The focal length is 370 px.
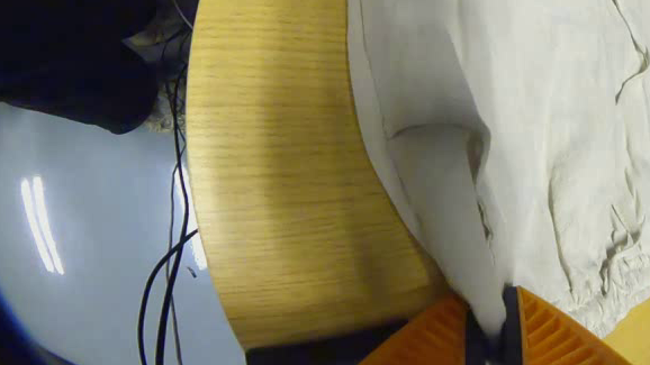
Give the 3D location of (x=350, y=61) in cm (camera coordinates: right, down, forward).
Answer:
(0.8, -5.8, 14.7)

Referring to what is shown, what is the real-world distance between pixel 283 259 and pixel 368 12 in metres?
0.12

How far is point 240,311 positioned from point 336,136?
94mm

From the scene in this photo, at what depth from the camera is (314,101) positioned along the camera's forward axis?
0.15 meters

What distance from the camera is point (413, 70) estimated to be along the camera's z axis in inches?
5.69

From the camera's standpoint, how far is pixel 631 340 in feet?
0.66

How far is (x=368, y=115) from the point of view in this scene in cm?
14.9

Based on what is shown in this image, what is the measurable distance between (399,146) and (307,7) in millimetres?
82

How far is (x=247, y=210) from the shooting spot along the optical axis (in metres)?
0.15

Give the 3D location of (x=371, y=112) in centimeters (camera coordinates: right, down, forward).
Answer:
(1.9, -3.3, 14.9)

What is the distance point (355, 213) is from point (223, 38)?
3.97 inches

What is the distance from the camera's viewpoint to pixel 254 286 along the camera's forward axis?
145mm

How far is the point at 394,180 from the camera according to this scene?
0.496ft

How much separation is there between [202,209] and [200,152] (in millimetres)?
24

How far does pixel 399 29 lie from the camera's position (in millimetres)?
144

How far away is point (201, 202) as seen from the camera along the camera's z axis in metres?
0.14

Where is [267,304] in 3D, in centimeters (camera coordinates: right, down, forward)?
(-2.9, 5.8, 14.6)

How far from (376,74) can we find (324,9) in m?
0.04
